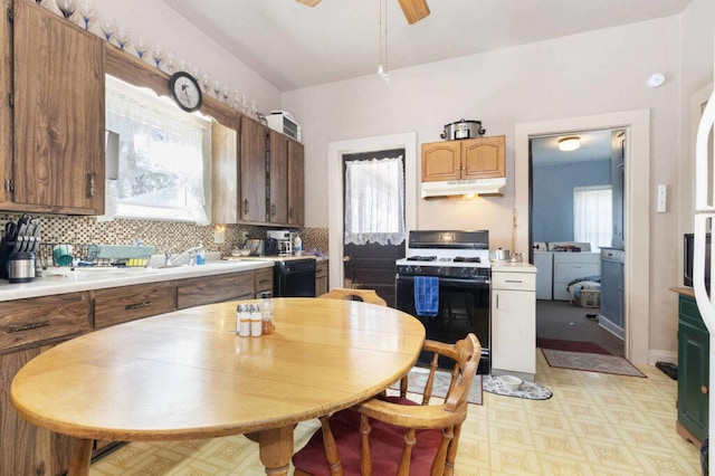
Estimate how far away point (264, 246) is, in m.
3.539
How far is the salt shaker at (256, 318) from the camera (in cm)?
117.2
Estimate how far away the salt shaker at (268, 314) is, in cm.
121.1
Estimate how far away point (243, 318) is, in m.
1.172
